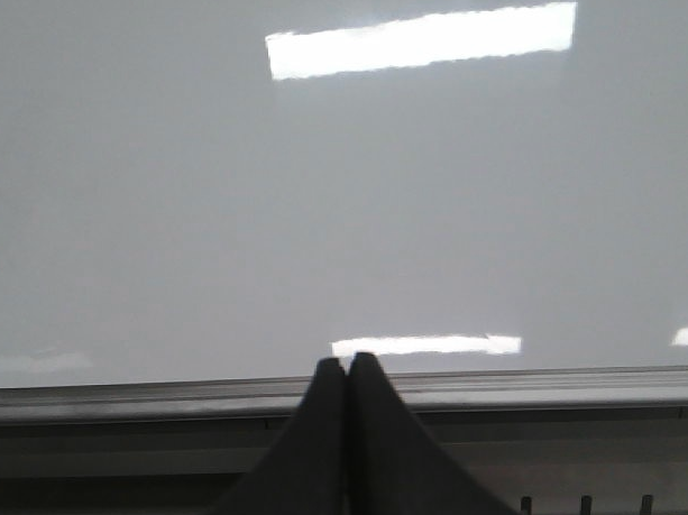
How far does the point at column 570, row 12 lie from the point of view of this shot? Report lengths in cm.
33.8 centimeters.
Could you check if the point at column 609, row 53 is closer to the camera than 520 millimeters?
Yes.
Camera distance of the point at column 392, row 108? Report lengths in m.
0.343 meters.
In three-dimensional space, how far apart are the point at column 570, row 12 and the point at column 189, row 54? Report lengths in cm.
24.5 centimeters.
